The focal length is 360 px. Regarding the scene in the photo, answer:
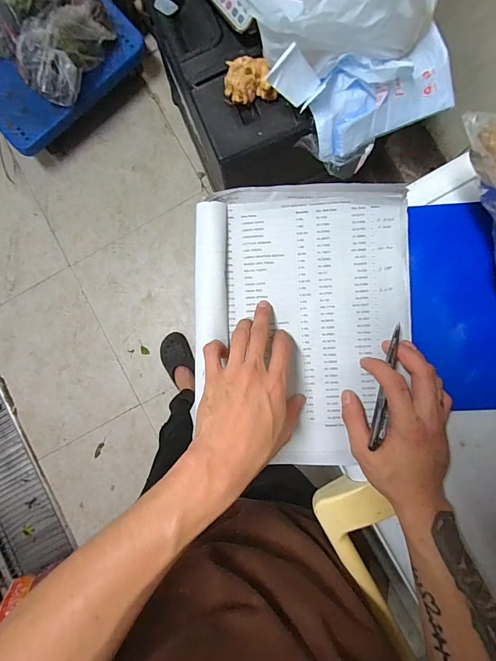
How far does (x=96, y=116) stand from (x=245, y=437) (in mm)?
1495

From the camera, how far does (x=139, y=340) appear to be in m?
1.29

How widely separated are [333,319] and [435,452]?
16.1cm

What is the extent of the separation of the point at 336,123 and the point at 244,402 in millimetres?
640

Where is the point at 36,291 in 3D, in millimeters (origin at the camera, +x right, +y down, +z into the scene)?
(-812, -150, 1312)

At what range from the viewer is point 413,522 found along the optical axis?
0.35m

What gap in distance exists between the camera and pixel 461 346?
1.486 feet

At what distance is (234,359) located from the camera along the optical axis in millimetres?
340

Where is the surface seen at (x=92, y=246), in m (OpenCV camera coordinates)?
(-0.599, -0.323, 1.322)

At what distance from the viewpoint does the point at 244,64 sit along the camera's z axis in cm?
68.6

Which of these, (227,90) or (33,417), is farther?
(33,417)

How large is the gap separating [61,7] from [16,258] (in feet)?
2.68

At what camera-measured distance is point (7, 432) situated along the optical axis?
1.32 metres

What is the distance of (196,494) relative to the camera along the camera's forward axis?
0.28 metres

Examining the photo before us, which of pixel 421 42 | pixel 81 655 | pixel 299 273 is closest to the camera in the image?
pixel 81 655

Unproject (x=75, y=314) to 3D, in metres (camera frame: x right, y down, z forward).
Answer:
(-0.651, -0.061, 1.297)

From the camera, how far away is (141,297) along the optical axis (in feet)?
4.24

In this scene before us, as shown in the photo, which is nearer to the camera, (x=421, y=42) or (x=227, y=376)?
(x=227, y=376)

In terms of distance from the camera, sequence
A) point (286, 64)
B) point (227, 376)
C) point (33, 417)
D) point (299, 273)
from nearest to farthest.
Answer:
point (227, 376)
point (299, 273)
point (286, 64)
point (33, 417)

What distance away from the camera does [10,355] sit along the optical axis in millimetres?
1303

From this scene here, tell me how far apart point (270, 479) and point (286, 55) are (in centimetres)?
79.4

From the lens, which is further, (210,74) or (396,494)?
(210,74)

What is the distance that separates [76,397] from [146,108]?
1136mm
